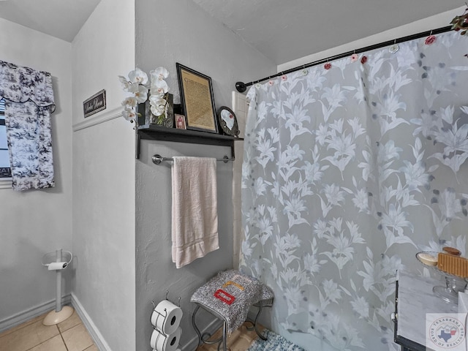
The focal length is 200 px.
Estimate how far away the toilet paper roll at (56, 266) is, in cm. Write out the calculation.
Opposite edges: (46, 265), (68, 264)
Physical size ~ 17.2 cm
Apparent size = sqrt((68 - 46)**2 + (265 - 264)**2) = 22 px
Depth = focal length * physical size / apparent size = 200 * 17.2 / 22 = 156.4 cm
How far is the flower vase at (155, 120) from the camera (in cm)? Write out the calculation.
Opposite edges: (137, 110), (173, 110)
Physical size ~ 19.2 cm
Apparent size = 173 - 137 = 36 px
Depth = focal length * physical size / apparent size = 200 * 19.2 / 36 = 106.7 cm
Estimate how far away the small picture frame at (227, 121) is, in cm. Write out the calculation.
Opposite edges: (223, 106), (232, 136)
Physical size ~ 23.5 cm
Apparent size = sqrt((232 - 223)**2 + (136 - 106)**2) = 31 px
Depth = focal length * physical size / apparent size = 200 * 23.5 / 31 = 151.6 cm
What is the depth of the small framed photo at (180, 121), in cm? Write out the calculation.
Opposite edges: (179, 114), (181, 129)
Physical size ~ 9.1 cm
Apparent size = sqrt((181 - 179)**2 + (129 - 114)**2) = 15 px
Depth = focal length * physical size / apparent size = 200 * 9.1 / 15 = 121.3 cm
